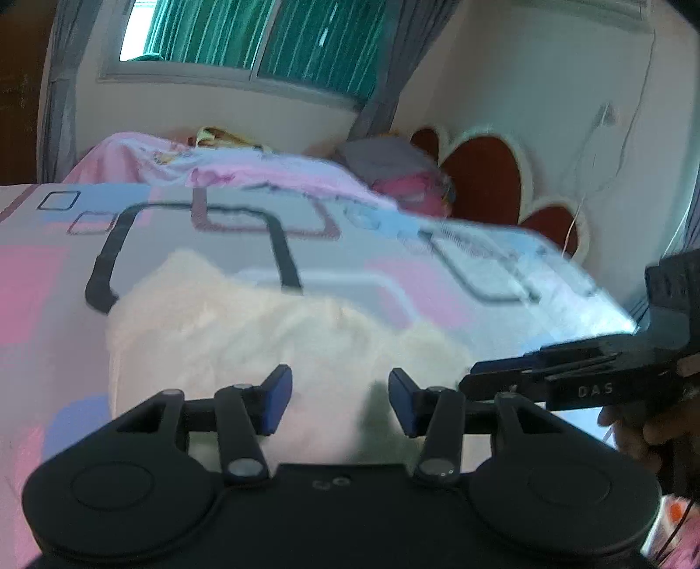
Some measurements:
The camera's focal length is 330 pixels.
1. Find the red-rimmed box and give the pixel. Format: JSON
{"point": null}
